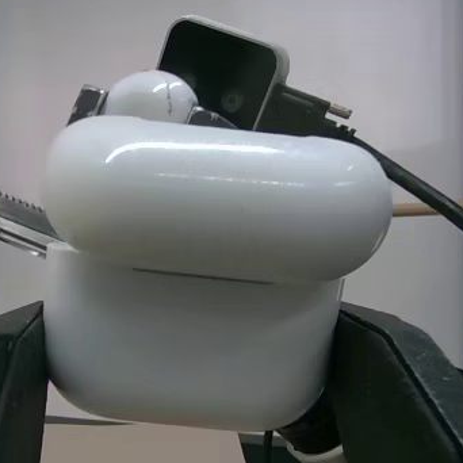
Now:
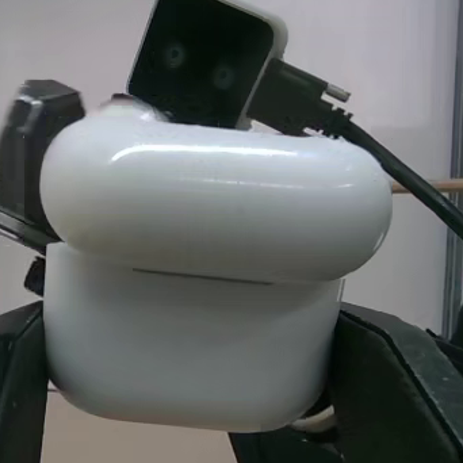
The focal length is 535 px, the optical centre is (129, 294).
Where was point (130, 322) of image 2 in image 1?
moved
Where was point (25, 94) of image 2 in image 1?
moved
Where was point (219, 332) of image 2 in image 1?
moved
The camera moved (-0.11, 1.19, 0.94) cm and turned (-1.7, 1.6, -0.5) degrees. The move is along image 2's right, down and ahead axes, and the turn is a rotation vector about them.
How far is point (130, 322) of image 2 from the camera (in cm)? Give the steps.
In image 1: it moved, so can't triangulate
Estimated depth ≈ 8.6 cm
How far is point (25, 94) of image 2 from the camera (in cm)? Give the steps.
In image 1: it moved, so can't triangulate
Estimated depth ≈ 15.5 cm
